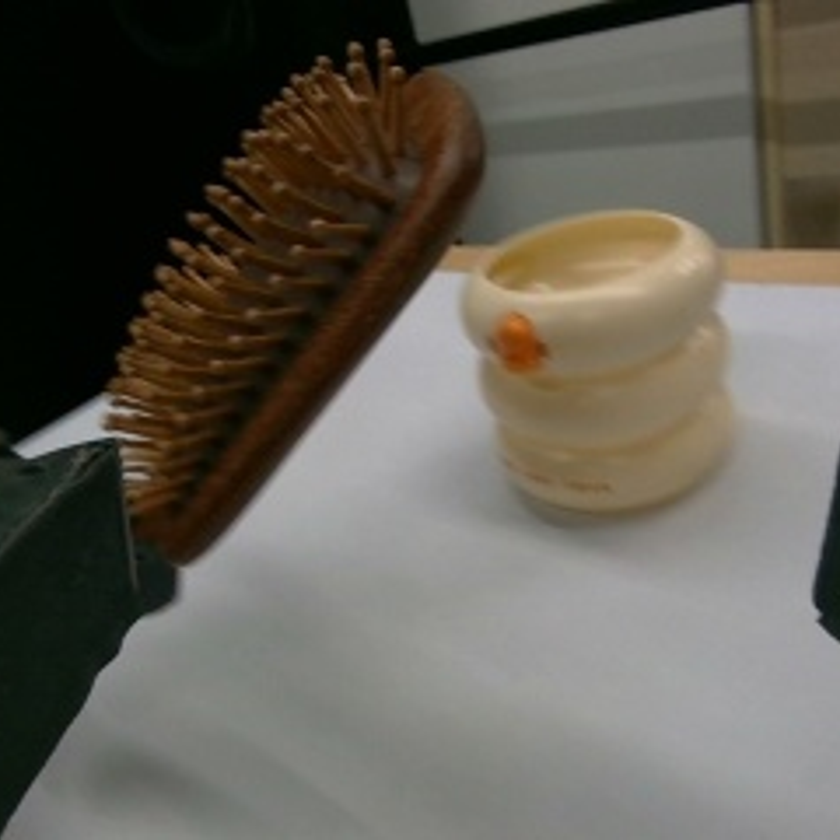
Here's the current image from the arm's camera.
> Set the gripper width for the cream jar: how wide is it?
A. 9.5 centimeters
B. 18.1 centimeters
A. 9.5 centimeters
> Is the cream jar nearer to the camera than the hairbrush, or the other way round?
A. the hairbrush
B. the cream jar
A. the hairbrush
